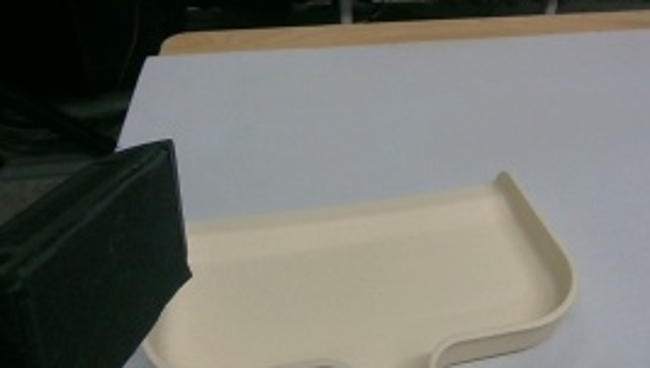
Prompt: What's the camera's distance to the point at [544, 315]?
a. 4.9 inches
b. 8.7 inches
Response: b

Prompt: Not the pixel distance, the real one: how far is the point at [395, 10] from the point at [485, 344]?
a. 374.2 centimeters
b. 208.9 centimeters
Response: b

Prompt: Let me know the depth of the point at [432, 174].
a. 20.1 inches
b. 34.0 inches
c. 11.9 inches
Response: c

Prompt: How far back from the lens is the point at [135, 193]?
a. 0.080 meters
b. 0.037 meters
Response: a

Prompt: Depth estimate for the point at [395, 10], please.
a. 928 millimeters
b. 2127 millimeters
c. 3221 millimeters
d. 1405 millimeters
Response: b

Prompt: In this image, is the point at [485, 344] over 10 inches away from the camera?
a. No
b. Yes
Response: a

